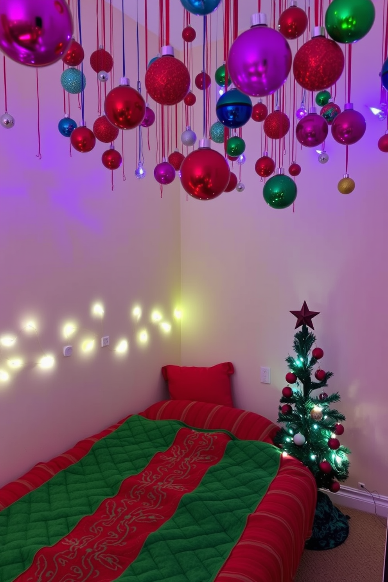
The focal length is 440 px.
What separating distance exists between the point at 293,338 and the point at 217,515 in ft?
4.23

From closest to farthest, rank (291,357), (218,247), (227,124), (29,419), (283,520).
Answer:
1. (227,124)
2. (283,520)
3. (29,419)
4. (291,357)
5. (218,247)

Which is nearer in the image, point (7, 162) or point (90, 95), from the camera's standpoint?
point (7, 162)

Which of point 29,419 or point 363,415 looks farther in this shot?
point 363,415

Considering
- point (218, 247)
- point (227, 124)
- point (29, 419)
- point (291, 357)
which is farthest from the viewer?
point (218, 247)

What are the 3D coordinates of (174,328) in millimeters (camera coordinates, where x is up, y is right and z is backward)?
(-286, -147, -3338)

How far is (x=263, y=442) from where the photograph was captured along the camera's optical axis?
249 cm

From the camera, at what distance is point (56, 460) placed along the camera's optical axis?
2.30m

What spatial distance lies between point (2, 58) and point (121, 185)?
0.98 m

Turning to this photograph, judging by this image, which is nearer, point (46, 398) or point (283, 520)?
point (283, 520)

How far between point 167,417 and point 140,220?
1310mm

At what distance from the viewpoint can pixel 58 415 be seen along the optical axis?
2406mm

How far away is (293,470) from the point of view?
2262 millimetres

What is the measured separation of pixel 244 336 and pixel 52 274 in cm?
138

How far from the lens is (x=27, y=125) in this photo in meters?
2.19

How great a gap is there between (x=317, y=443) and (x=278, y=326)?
0.79 m

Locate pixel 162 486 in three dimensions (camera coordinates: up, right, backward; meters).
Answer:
(-0.93, -0.15, -2.10)

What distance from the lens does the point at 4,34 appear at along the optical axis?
58 centimetres

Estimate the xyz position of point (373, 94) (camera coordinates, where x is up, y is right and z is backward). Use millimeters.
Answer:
(1127, 1028, -2518)

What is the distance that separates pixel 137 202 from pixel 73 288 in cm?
80

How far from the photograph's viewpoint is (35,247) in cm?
224

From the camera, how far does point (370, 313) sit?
2.61 meters

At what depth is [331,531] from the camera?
2406mm
